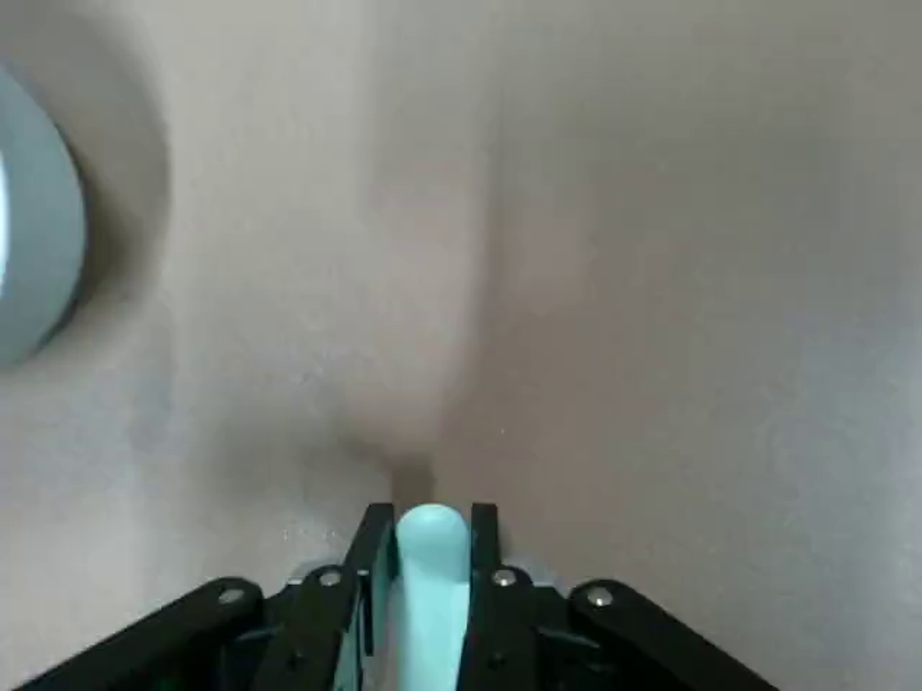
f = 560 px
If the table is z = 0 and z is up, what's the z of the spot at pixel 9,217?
1.6 inches
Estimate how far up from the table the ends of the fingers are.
0.6 inches
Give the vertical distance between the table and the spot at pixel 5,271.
1.6 inches
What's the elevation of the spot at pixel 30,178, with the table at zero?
1.2 inches
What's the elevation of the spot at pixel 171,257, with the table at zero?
0.0 inches
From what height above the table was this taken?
6.5 inches
